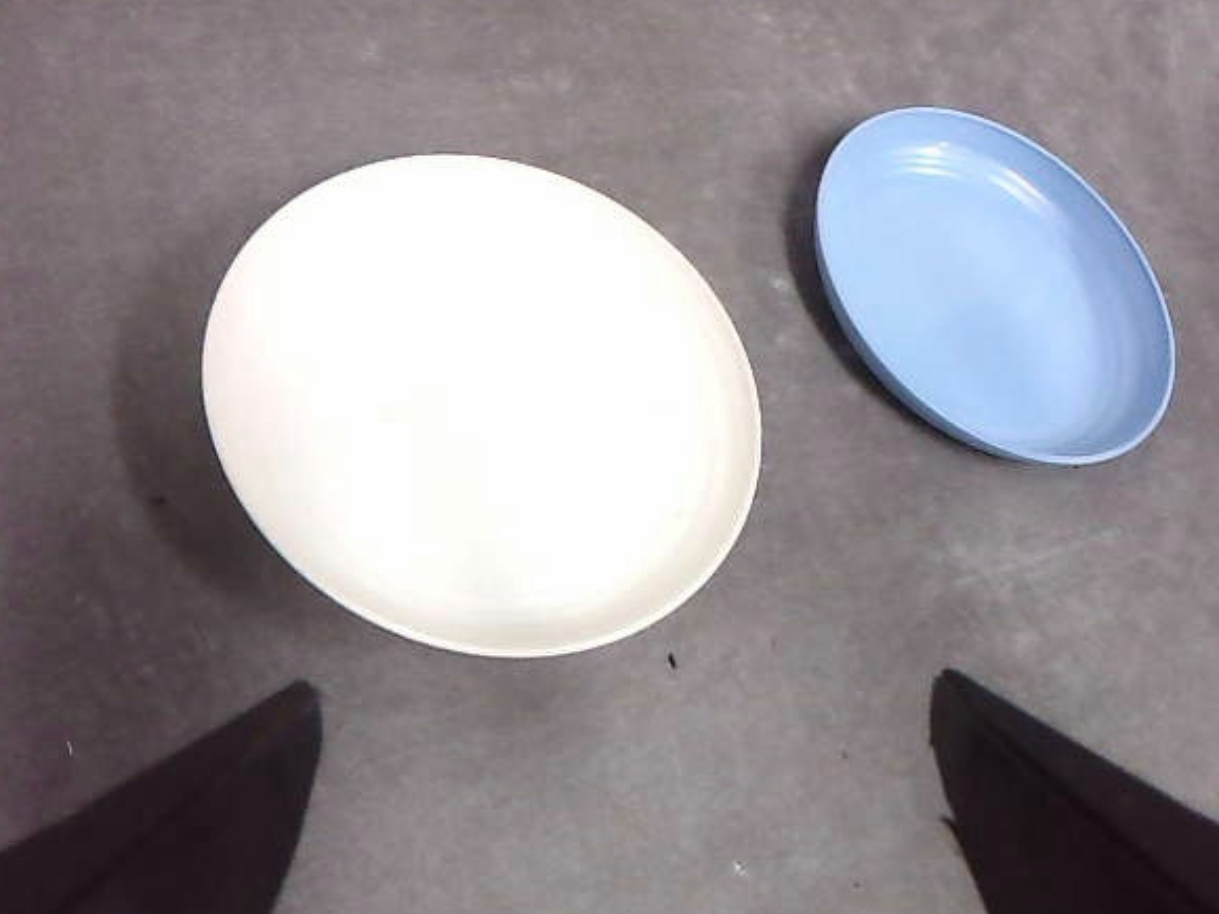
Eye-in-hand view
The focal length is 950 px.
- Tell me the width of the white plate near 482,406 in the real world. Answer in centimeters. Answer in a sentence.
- Measured across, the white plate near 482,406 comes to 20.2 cm.
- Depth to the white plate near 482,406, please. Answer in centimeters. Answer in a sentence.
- The distance from the camera to the white plate near 482,406 is 36.6 cm.
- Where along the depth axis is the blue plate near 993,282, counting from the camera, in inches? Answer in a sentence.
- The estimated depth of the blue plate near 993,282 from the camera is 19.2 in.
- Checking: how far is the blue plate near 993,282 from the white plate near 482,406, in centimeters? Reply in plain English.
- Straight-line distance, the blue plate near 993,282 to the white plate near 482,406: 28.1 cm.
